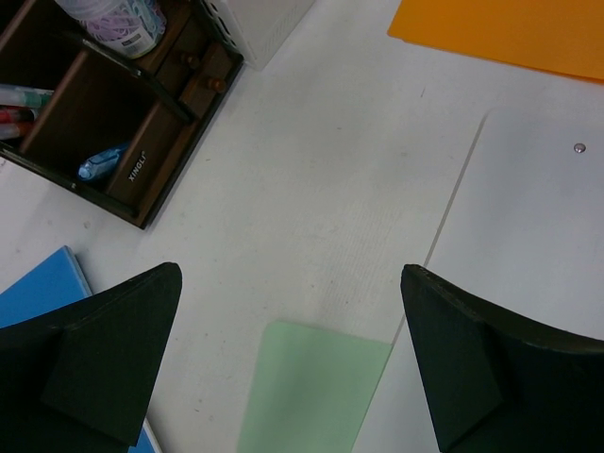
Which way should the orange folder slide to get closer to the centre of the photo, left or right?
Left.
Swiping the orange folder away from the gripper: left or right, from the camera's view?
Right.
